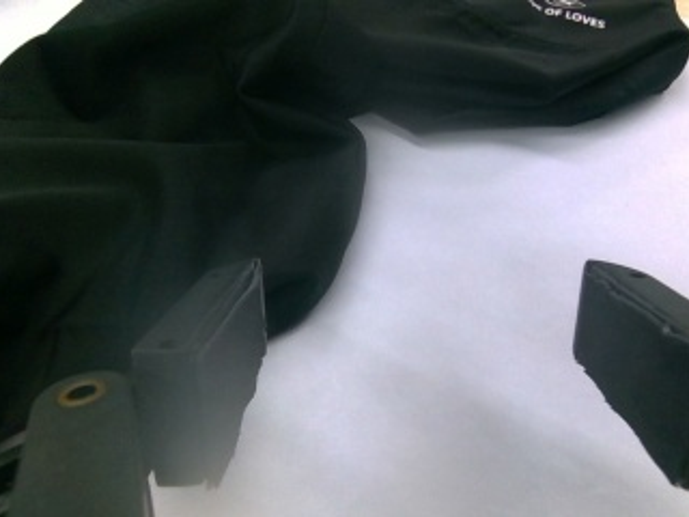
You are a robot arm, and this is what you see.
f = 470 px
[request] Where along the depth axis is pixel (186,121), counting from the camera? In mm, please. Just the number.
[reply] 187
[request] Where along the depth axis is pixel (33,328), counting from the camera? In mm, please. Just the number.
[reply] 147
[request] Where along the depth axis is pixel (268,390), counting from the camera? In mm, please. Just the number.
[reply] 140
